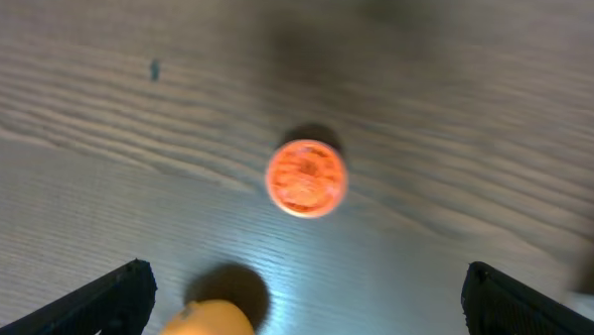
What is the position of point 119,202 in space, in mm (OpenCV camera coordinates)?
(-136, 26, 252)

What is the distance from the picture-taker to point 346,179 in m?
0.242

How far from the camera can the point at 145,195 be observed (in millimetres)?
250

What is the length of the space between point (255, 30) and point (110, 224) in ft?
0.602

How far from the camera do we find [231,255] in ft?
0.817

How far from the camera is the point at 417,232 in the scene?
9.48 inches

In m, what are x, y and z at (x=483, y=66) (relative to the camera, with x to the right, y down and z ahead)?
(0.136, -0.074, 0.232)

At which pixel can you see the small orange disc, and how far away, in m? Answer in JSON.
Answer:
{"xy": [306, 178], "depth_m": 0.218}

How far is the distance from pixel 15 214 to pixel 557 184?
411mm

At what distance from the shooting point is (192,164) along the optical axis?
24.7 cm

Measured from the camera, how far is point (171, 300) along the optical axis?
0.830 ft

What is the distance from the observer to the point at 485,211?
0.237 metres

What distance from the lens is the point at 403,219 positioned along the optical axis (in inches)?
9.49

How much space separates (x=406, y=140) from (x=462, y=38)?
0.084m

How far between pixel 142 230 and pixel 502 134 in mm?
278
